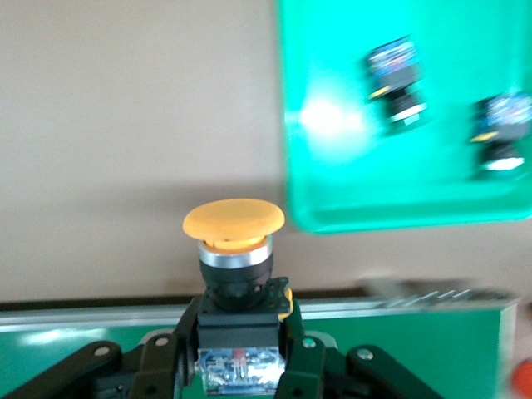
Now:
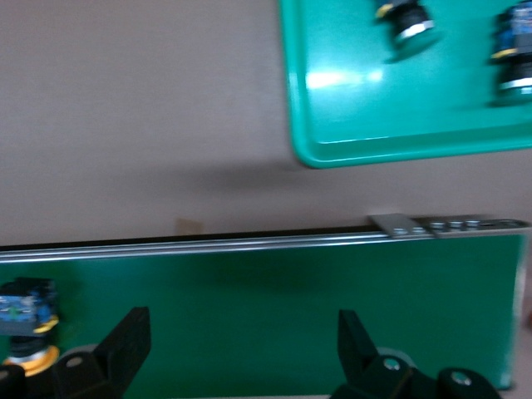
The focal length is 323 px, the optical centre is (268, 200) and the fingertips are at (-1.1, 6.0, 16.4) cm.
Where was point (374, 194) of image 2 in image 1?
[367, 258]
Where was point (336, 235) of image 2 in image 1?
[332, 301]
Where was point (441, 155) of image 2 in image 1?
[429, 227]
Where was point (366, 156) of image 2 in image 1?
[361, 226]
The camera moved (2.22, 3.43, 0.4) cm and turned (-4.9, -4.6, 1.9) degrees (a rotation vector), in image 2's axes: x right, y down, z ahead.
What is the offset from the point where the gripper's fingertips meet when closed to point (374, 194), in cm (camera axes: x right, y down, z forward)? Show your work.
Same point in image 1: (367, 258)
Lens distortion: small
Without the rotation = (367, 258) rotated by (4.9, 4.6, -1.9) degrees = (396, 227)
Parallax in y = 227 - 194 = 33 px
Pixels from centre = 227 - 200 = 27 px
Depth = (focal length * move down - pixels from centre * move ahead) / parallax = (323 * 3.43 - 27 * 0.4) / 33 = (1107.89 - 10.8) / 33 = 1097.09 / 33 = 33.2 cm
Right of the camera = (x - centre x) * depth / focal length = (374 - 268) * 33.2 / 323 = 10.9 cm
Down from the camera = (y - centre y) * depth / focal length = (194 - 200) * 33.2 / 323 = -0.6 cm
From the fingertips = (right, down, depth) - fingertips = (10.9, -0.6, 33.2) - (-1.1, 6.0, 16.4) = (12.0, -6.6, 16.8) cm
Would the fingertips close on that exact spot? no
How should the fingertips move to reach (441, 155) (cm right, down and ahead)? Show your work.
Same point in image 1: (429, 227)
Lens distortion: small
Without the rotation = (429, 227) rotated by (4.9, 4.6, -1.9) degrees = (463, 194)
Parallax in y = 194 - 155 = 39 px
Pixels from centre = 194 - 200 = -6 px
Depth = (focal length * move down - pixels from centre * move ahead) / parallax = (323 * 3.43 - (-6) * 0.4) / 39 = (1107.89 - (-2.4)) / 39 = 1110.29 / 39 = 28.5 cm
Right of the camera ≈ 15.5 cm
Down from the camera ≈ -4.0 cm
From the fingertips = (right, down, depth) - fingertips = (15.5, -4.0, 28.5) - (-1.1, 6.0, 16.4) = (16.6, -10.0, 12.1) cm
Would the fingertips close on that exact spot? no
